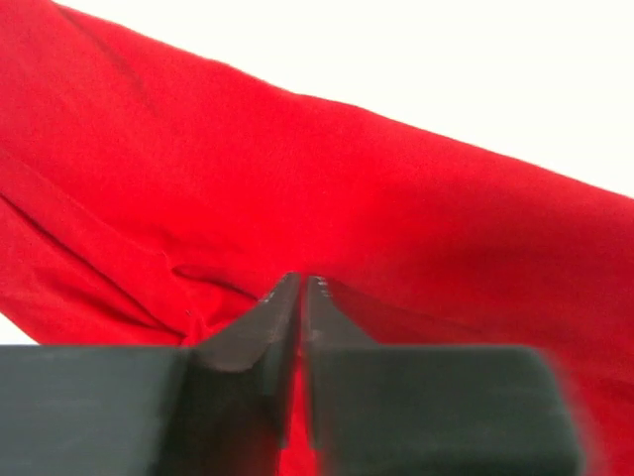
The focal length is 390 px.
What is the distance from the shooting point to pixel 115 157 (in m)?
0.208

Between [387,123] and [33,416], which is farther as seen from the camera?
[387,123]

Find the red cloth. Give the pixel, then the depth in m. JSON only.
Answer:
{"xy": [347, 178], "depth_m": 0.154}

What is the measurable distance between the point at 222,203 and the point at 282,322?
3.80 inches

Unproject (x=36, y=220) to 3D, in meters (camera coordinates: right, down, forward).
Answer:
(-0.189, -0.016, 0.258)

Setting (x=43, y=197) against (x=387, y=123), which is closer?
(x=387, y=123)

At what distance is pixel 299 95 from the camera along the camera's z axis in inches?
6.24

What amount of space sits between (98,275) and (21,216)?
0.077 m

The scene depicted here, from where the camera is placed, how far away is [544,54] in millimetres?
127

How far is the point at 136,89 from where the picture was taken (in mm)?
192

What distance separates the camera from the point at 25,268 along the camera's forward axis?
0.273 m

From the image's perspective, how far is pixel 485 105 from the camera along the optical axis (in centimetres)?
13.7

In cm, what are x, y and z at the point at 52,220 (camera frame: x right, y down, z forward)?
(-17.2, -1.5, 24.8)

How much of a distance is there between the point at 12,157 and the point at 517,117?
0.289 meters

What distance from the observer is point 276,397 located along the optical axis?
0.092 meters

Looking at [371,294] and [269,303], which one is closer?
[269,303]

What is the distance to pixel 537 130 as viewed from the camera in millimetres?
132

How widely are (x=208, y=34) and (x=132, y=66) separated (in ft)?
0.145
